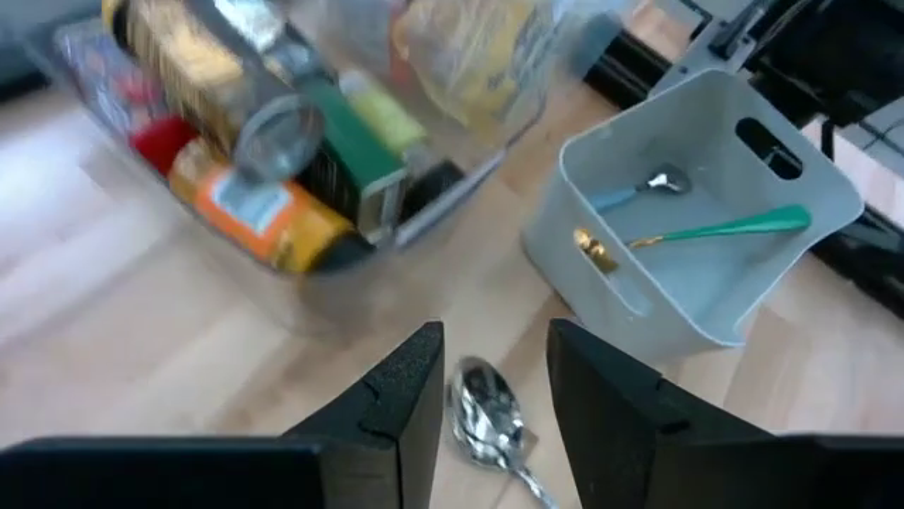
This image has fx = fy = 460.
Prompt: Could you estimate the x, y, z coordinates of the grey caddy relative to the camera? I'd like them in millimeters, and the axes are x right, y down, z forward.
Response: 102, 22, 224

